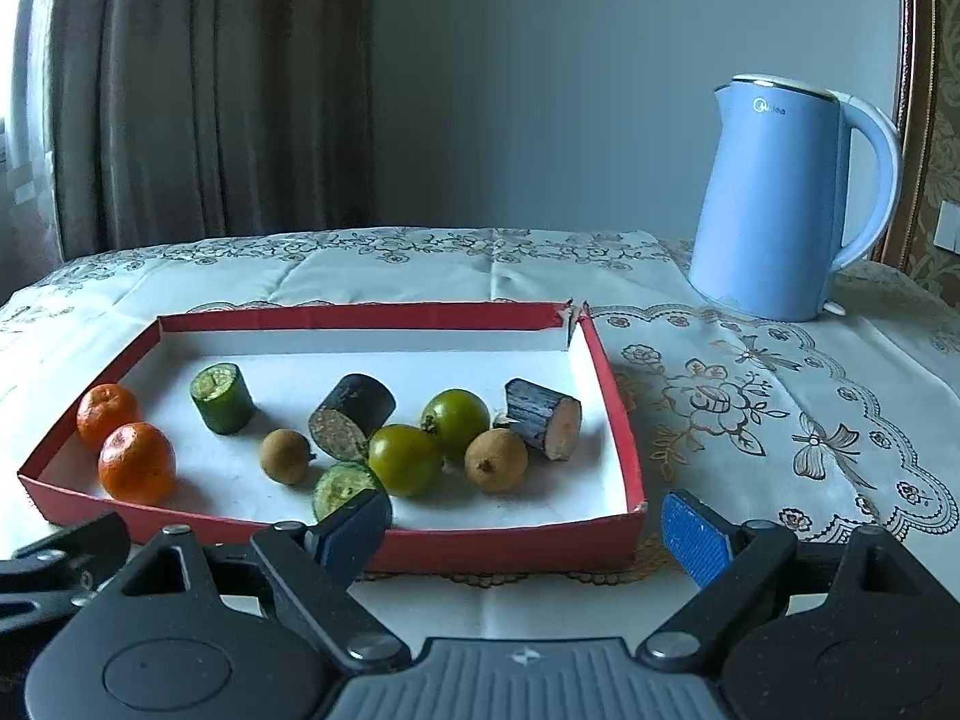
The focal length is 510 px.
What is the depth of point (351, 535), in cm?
10.3
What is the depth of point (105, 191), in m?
0.585
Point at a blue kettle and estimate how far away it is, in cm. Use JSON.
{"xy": [769, 252], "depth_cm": 42.2}
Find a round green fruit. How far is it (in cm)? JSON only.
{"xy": [406, 457], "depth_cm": 21.8}
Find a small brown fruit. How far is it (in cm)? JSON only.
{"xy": [496, 461], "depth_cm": 22.4}
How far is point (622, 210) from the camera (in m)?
1.096
